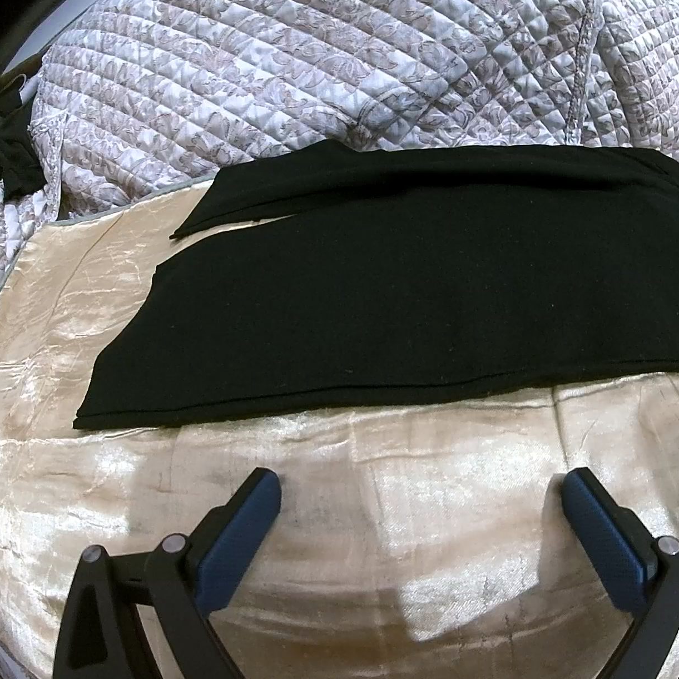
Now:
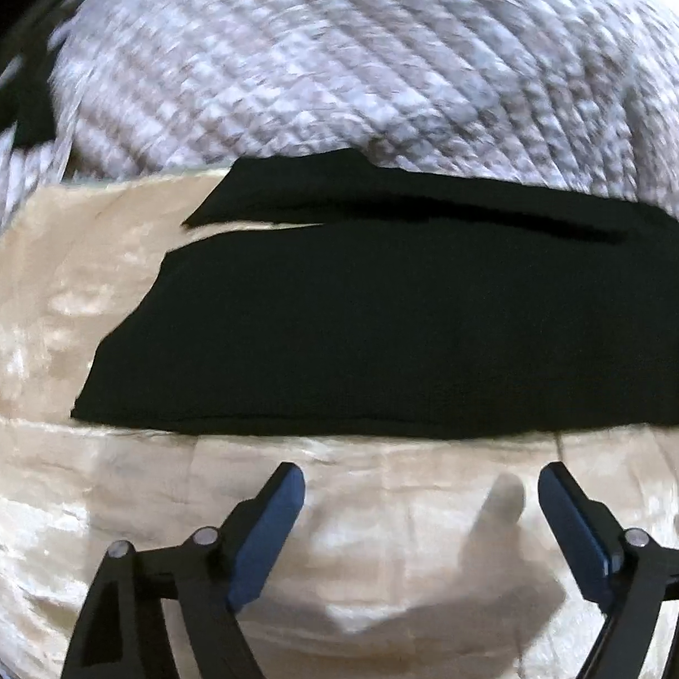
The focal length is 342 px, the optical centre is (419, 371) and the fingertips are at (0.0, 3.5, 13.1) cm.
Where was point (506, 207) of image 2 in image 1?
[491, 168]
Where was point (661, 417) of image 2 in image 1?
[678, 363]
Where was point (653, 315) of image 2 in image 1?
[659, 257]
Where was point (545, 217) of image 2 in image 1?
[534, 172]
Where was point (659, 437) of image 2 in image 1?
[678, 385]
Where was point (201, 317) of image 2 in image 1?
[186, 317]
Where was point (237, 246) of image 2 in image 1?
[222, 247]
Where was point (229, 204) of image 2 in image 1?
[214, 211]
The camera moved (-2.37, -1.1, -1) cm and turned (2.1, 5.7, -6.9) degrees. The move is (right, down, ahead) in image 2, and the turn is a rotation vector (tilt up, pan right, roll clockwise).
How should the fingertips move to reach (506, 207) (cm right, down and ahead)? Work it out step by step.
In image 1: (491, 168)
Lens distortion: too large to triangulate
Depth ≈ 25.9 cm
Right of the camera ≈ 7.4 cm
Down from the camera ≈ -13.8 cm
Offset = (right, down, depth) - fingertips = (7.4, -13.8, 25.9) - (0.0, 3.5, 13.1) = (7.4, -17.3, 12.8) cm
Is that point where the fingertips would close? no
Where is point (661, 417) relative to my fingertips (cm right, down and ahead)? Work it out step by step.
In image 1: (678, 363)
Lens distortion: too large to triangulate
Depth ≈ 15.3 cm
Right of the camera ≈ 13.4 cm
Down from the camera ≈ 2.6 cm
Offset = (right, down, depth) - fingertips = (13.4, 2.6, 15.3) - (0.0, 3.5, 13.1) = (13.4, -0.9, 2.2) cm
Is that point where the fingertips would close? no
